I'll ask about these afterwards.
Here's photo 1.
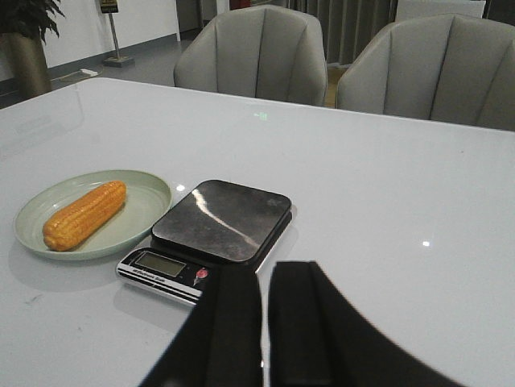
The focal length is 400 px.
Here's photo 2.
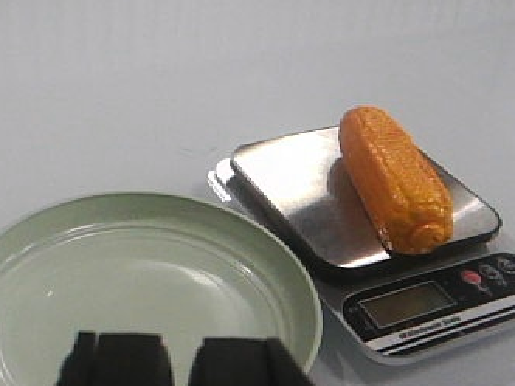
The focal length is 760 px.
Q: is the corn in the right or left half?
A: right
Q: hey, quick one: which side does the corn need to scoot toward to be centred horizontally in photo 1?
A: right
